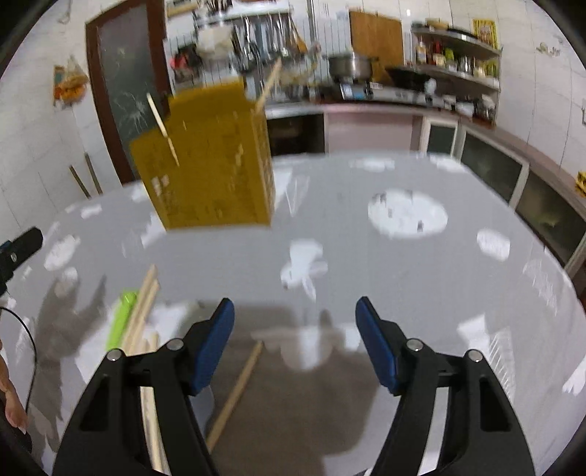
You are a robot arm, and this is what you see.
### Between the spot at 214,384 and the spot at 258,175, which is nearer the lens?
spot at 214,384

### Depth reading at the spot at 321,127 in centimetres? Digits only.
94.3

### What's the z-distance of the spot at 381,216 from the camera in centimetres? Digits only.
25.6

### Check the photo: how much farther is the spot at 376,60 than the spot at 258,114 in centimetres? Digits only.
67.1

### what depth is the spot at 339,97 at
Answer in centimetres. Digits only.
92.5

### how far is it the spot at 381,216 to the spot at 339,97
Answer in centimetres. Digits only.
95.2

